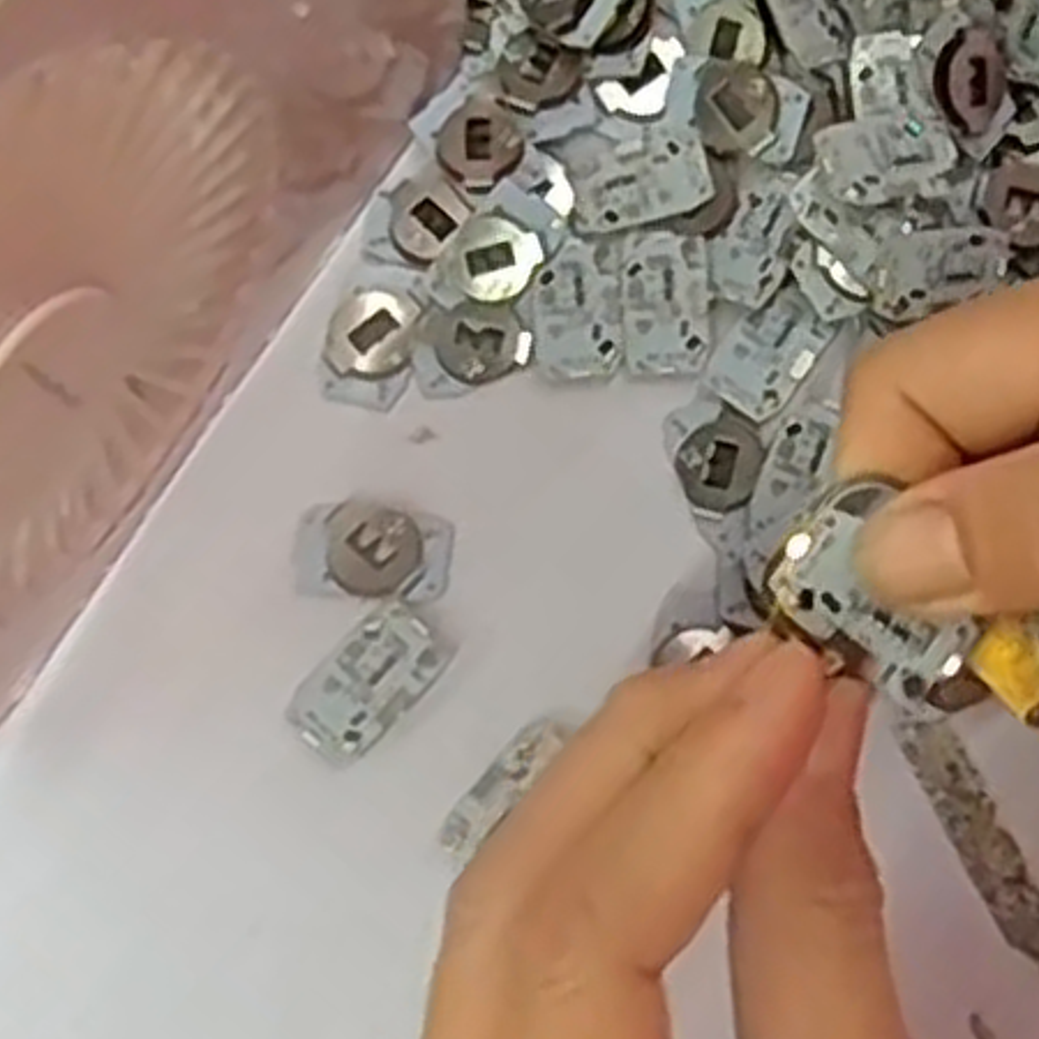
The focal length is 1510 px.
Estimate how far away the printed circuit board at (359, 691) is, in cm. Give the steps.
Edges: (428, 620), (310, 746)
True size ≈ 3.3 cm
Apparent size = √((428 - 310)² + (746 - 620)²) = 173 px
Depth = focal length × true size / apparent size = 1510 × 3.3 / 173 = 28.8 cm
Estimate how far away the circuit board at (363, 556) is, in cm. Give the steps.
Edges: (294, 540), (452, 557)
True size ≈ 3.2 cm
Apparent size = √((452 - 294)² + (557 - 540)²) = 159 px
Depth = focal length × true size / apparent size = 1510 × 3.2 / 159 = 30.4 cm
